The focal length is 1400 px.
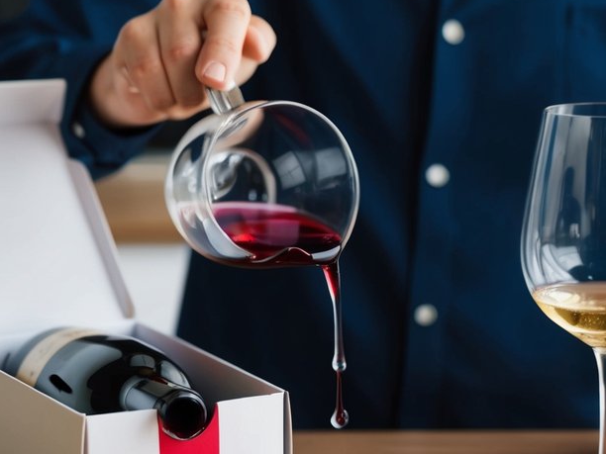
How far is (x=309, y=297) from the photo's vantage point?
1485 mm

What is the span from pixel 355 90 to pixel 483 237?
0.67ft

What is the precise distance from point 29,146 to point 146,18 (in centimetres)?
14

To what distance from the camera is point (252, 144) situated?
1.04 meters

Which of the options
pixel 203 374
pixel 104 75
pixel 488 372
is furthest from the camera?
pixel 488 372

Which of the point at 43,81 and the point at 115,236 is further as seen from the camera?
the point at 115,236

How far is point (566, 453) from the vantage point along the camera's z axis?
1123 mm

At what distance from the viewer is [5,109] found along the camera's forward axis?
1.15 m

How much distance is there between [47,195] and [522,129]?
545mm

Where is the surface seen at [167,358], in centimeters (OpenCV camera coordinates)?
(-9, 9, 98)

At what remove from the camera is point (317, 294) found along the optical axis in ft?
4.86

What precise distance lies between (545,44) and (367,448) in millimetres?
522

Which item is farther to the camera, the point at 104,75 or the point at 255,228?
the point at 104,75

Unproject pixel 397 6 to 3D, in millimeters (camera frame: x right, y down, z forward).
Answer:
(99, -230, 1469)

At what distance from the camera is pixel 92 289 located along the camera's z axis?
3.61 feet

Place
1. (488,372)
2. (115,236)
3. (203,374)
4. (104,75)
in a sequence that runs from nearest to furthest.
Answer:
(203,374) < (104,75) < (488,372) < (115,236)

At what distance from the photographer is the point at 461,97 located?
1.45 meters

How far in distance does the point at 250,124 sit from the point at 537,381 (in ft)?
1.88

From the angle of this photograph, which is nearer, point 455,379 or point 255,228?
point 255,228

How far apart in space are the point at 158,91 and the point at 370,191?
0.41 metres

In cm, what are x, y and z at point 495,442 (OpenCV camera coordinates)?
(16, 18, 115)

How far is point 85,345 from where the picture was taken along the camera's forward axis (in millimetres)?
971

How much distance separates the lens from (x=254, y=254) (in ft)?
3.31
